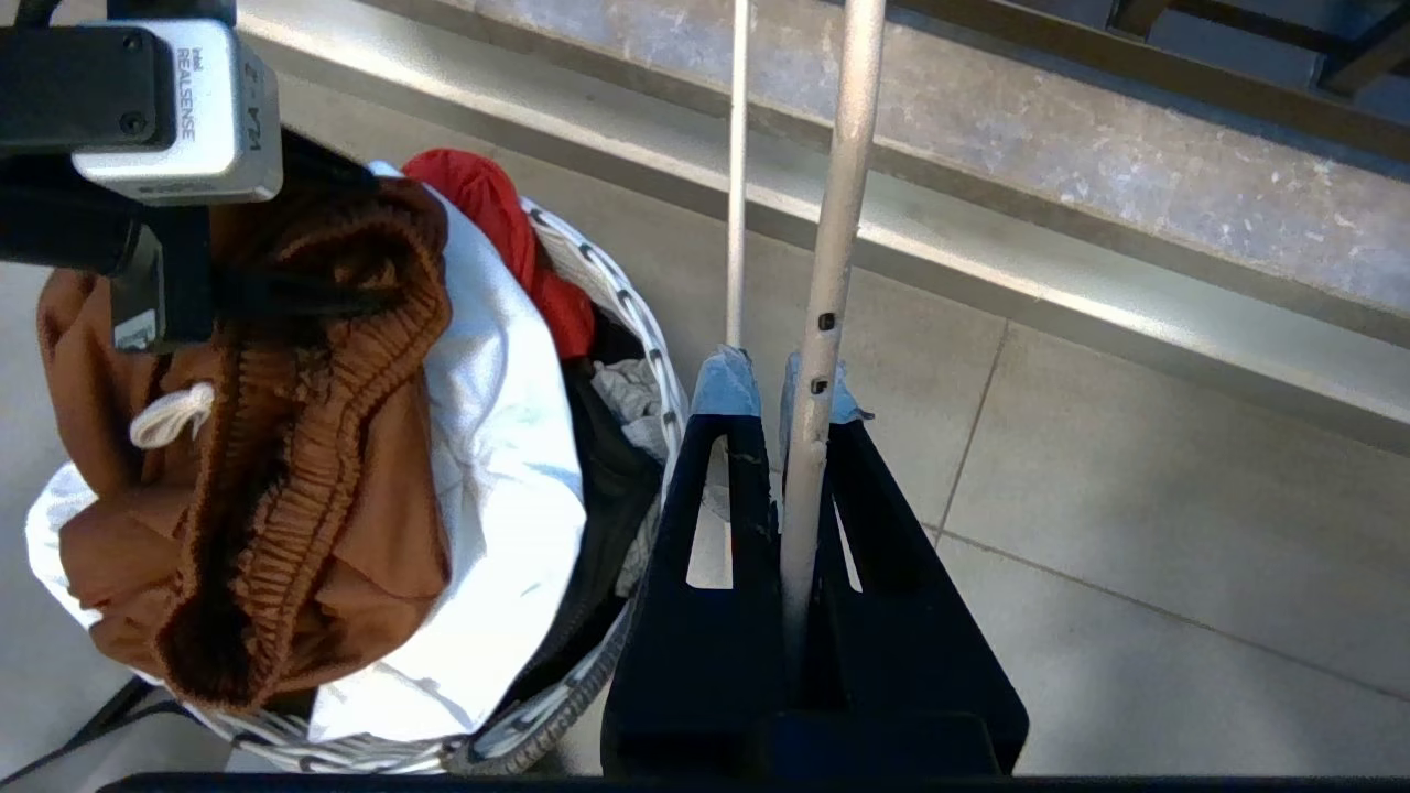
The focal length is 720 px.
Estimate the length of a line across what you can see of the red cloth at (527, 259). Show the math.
Physical size ≈ 15.4 cm
Edge pixels: (434, 149), (593, 337)
Size in the image = √((593 - 434)² + (337 - 149)²) = 246 px
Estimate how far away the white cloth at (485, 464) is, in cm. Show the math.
Physical size ≈ 25.9 cm
Edge pixels: (419, 739), (526, 295)
Size in the image = √((526 - 419)² + (739 - 295)²) = 457 px
Depth = focal length × physical size / size in the image = 720 × 25.9 / 457 = 40.8 cm
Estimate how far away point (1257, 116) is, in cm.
45.5
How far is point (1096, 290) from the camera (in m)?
0.642
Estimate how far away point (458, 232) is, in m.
0.394
